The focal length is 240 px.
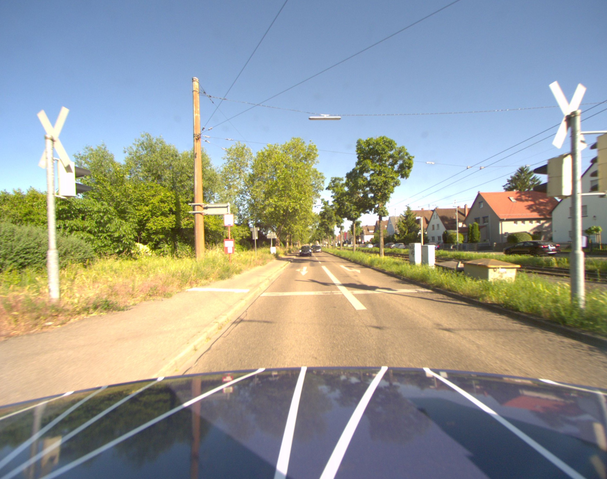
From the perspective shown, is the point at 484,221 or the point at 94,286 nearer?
the point at 94,286

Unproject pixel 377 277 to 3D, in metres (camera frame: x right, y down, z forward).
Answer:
(3.73, 1.92, 11.92)

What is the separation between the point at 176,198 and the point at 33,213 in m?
7.11

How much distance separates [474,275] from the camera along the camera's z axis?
752 centimetres

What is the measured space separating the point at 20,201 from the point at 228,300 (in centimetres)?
1599

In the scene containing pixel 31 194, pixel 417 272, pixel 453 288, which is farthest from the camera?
pixel 31 194

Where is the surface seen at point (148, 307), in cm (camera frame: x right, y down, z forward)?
(-398, 175, 608)

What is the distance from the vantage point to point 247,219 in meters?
39.4

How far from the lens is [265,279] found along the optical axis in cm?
1127

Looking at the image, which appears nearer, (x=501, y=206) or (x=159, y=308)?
(x=159, y=308)

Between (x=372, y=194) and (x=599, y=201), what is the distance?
40.0 ft

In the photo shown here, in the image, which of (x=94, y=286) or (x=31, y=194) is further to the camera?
(x=31, y=194)

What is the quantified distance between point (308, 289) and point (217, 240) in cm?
2151

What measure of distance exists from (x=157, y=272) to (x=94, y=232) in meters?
8.62

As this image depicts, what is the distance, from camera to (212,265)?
10873 millimetres

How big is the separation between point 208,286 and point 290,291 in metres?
3.03

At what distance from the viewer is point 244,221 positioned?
4003 centimetres

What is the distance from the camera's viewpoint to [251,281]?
1039cm

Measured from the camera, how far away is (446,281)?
789 cm

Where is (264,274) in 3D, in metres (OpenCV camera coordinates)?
(-2.13, 1.93, 12.92)

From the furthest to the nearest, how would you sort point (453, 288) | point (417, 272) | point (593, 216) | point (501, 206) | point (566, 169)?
point (501, 206) > point (593, 216) > point (417, 272) > point (453, 288) > point (566, 169)

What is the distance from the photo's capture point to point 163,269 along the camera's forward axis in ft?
31.7

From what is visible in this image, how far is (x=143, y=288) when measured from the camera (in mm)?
6394
